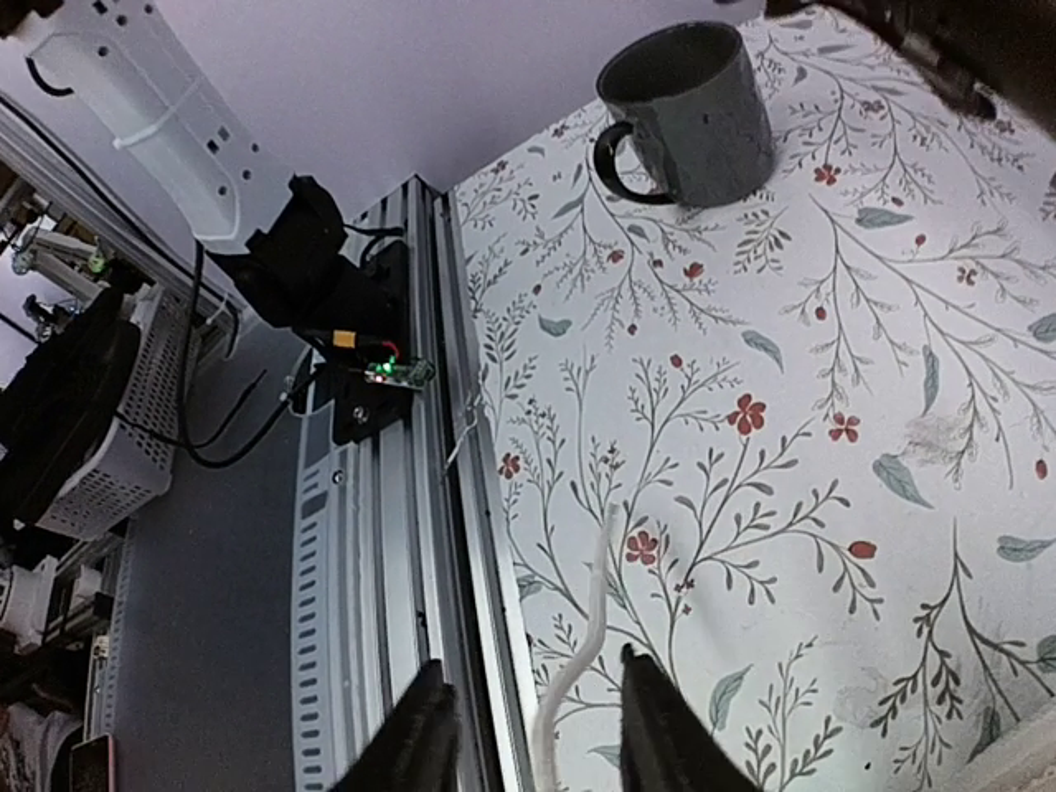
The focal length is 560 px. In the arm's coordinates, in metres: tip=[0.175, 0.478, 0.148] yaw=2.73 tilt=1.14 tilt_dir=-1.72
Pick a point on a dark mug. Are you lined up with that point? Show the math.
Dark mug: at (695, 108)
Spot straight below the gripper: (714, 703)
Error right in the picture ≈ 0.069 m, ignoring height (the point only appears left of the landing spot because of the viewpoint)
Error up in the picture ≈ 0.253 m
Picture right, in the arm's axes = (cos(yaw), sin(yaw)) = (cos(2.73), sin(2.73)) = (-0.916, 0.400)
Picture up, in the arm's axes = (-sin(yaw), cos(yaw)) = (-0.400, -0.916)
Move = error right * picture right + error up * picture up = 0.069 * (-0.916, 0.400) + 0.253 * (-0.400, -0.916) = (-0.164, -0.204) m
Target = tip + move = (0.175, 0.478) + (-0.164, -0.204) = (0.011, 0.274) m
Length of the move = sqrt((-0.164)^2 + (-0.204)^2) = 0.262 m
Lined up (within 0.02 m)? 0.262 >= 0.02, so no
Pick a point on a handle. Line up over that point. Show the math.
Handle: at (611, 139)
Spot straight below the gripper: (714, 703)
Error right in the picture ≈ 0.021 m, ignoring height (the point only appears left of the landing spot because of the viewpoint)
Error up in the picture ≈ 0.256 m
Picture right, in the arm's axes = (cos(yaw), sin(yaw)) = (cos(2.73), sin(2.73)) = (-0.916, 0.400)
Picture up, in the arm's axes = (-sin(yaw), cos(yaw)) = (-0.400, -0.916)
Move = error right * picture right + error up * picture up = 0.021 * (-0.916, 0.400) + 0.256 * (-0.400, -0.916) = (-0.122, -0.226) m
Target = tip + move = (0.175, 0.478) + (-0.122, -0.226) = (0.053, 0.252) m
Length of the move = sqrt((-0.122)^2 + (-0.226)^2) = 0.257 m
Already lined up (within 0.02 m)? 0.257 >= 0.02, so no
